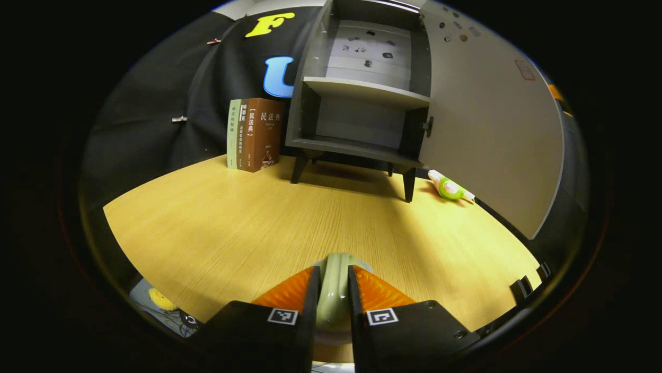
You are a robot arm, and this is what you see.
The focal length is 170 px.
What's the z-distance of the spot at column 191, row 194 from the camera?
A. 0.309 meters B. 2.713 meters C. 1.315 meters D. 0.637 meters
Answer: A
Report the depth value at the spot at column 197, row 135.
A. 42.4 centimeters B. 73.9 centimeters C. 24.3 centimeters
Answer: B
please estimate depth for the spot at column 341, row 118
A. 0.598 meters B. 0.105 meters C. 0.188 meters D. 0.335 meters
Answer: A
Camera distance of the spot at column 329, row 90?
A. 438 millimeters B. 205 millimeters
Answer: A
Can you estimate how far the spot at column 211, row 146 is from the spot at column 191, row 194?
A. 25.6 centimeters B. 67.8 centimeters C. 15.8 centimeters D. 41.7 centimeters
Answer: B
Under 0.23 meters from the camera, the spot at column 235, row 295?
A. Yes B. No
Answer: A
